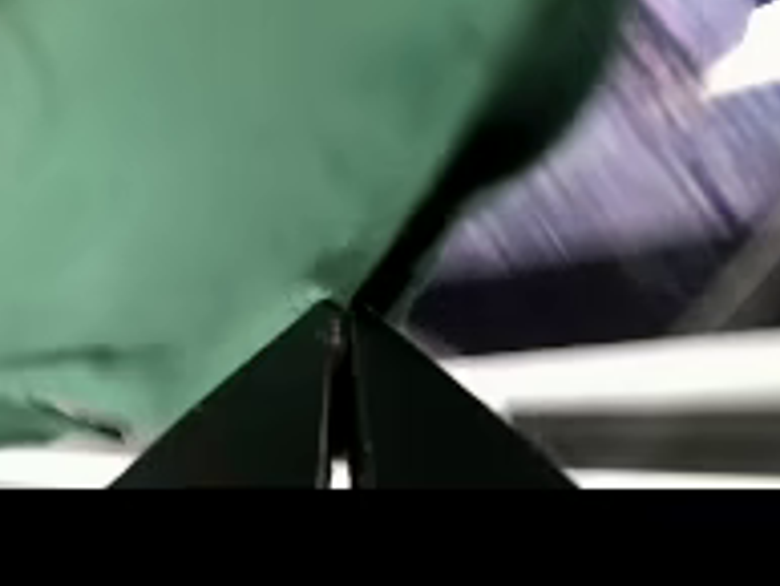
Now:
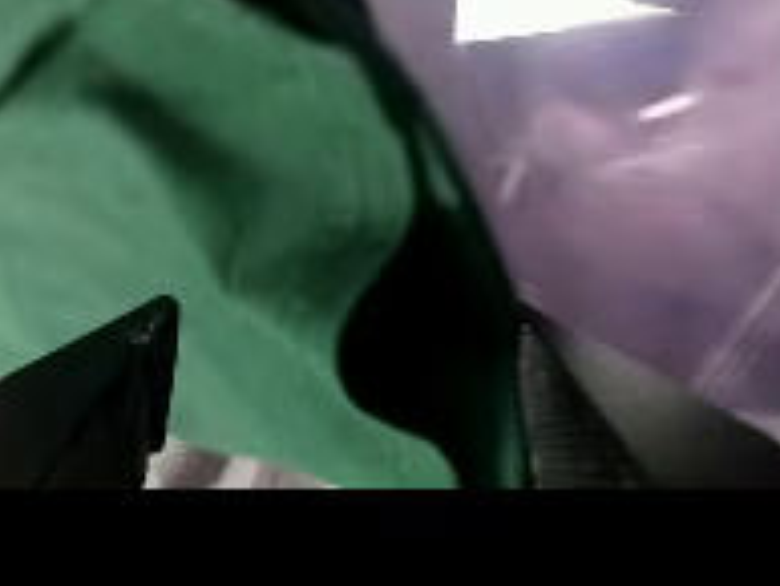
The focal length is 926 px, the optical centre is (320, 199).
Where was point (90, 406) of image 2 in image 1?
on the gripper
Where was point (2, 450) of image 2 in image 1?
on the gripper
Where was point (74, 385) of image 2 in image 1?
on the gripper
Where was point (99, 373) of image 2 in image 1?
on the gripper
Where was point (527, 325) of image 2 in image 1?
on the gripper
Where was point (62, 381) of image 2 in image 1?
on the gripper
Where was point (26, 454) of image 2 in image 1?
on the gripper
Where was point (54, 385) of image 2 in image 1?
on the gripper
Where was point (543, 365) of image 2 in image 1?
on the gripper
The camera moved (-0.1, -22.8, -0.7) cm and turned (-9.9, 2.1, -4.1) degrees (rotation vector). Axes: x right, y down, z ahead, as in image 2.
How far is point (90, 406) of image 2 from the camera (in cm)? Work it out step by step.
Match in image 1: it moves with the camera, so can't triangulate
Depth by eye ≈ 14.0 cm
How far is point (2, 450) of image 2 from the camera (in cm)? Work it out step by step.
Match in image 1: it moves with the camera, so can't triangulate
Depth by eye ≈ 12.5 cm
